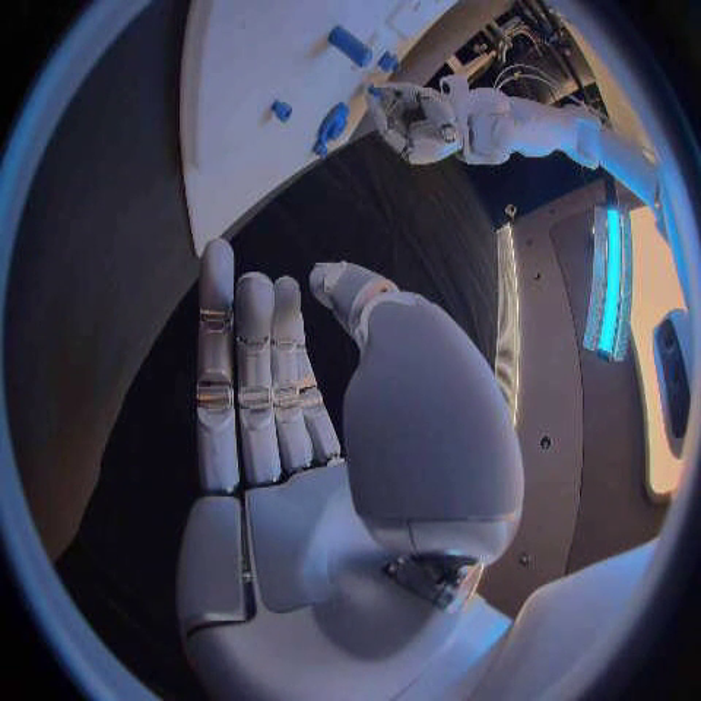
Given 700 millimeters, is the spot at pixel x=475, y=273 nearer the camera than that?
no
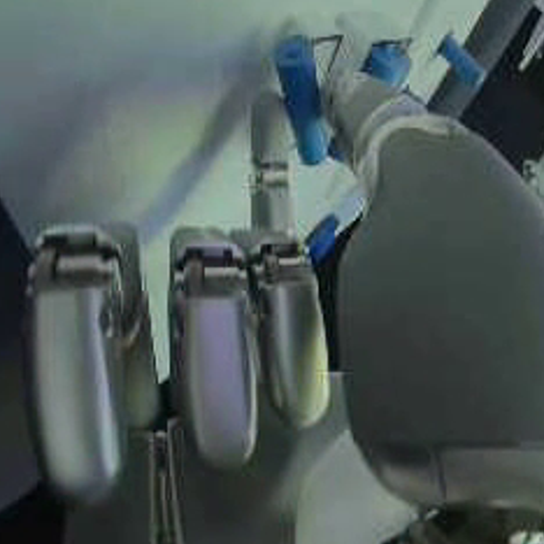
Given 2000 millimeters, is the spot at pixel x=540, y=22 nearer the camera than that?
yes
